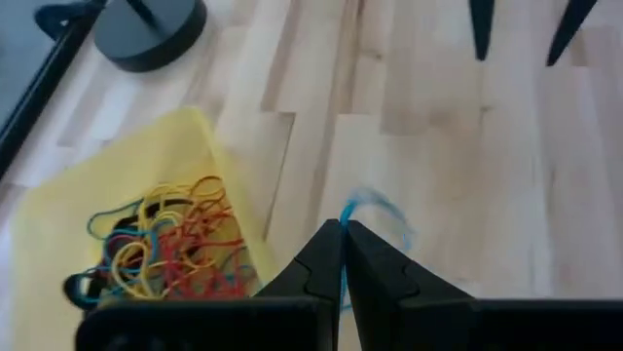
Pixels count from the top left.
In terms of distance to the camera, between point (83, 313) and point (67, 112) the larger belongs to point (67, 112).
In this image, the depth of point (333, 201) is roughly 283mm.
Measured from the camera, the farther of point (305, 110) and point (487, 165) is point (305, 110).
